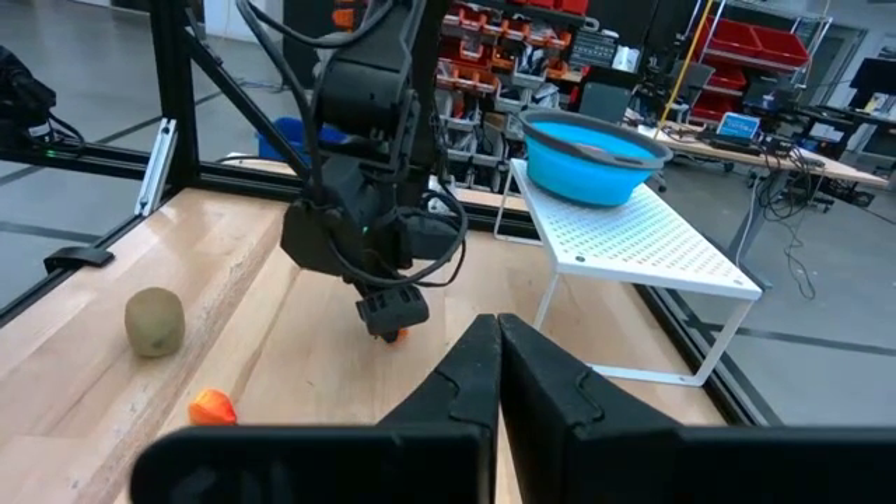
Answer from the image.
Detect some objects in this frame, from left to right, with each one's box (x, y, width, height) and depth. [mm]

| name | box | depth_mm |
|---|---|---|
| black plastic part | [43, 246, 72, 27] | 506 |
| green kiwi | [125, 287, 60, 70] | 406 |
| black plastic part | [356, 286, 74, 49] | 389 |
| blue collapsible basin | [519, 109, 153, 97] | 517 |
| office chair | [652, 60, 63, 133] | 3364 |
| red storage bin | [697, 17, 65, 40] | 4042 |
| red storage bin | [708, 63, 40, 28] | 4018 |
| computer monitor | [743, 78, 52, 35] | 4003 |
| red storage bin | [752, 27, 57, 40] | 4117 |

